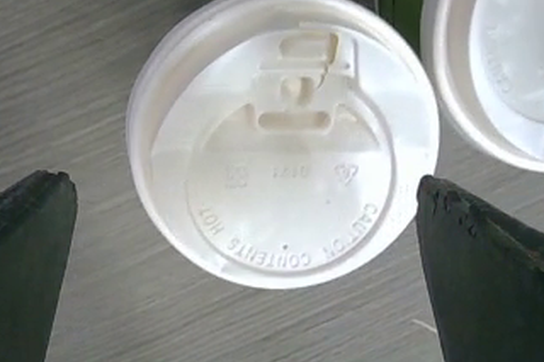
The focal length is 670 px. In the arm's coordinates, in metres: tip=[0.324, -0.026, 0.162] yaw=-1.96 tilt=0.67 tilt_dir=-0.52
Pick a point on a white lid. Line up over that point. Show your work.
White lid: at (284, 109)
Spot straight below the gripper: (231, 143)
Error right in the image: about 0.015 m
Error up in the image: about 0.009 m
Image right, in the arm's axes = (cos(yaw), sin(yaw)) = (cos(-1.96), sin(-1.96)) = (-0.379, -0.925)
Image up, in the arm's axes = (-sin(yaw), cos(yaw)) = (0.925, -0.379)
Move = error right * image right + error up * image up = 0.015 * (-0.379, -0.925) + 0.009 * (0.925, -0.379) = (0.003, -0.017) m
Goal = tip + move = (0.324, -0.026) + (0.003, -0.017) = (0.327, -0.043) m
Distance to move = sqrt(0.003^2 + (-0.017)^2) = 0.017 m
Already lined up (within 0.02 m)? 0.017 < 0.02, so yes
